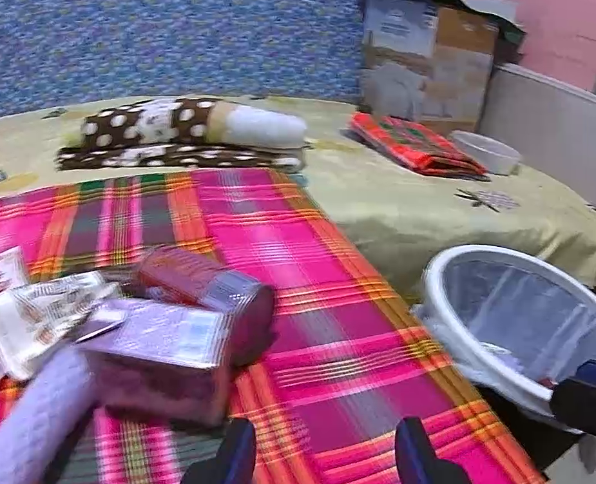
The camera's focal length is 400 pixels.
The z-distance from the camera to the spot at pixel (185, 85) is 52 in.
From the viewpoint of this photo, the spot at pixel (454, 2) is 39 in away.
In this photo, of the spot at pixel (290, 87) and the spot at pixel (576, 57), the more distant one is the spot at pixel (290, 87).
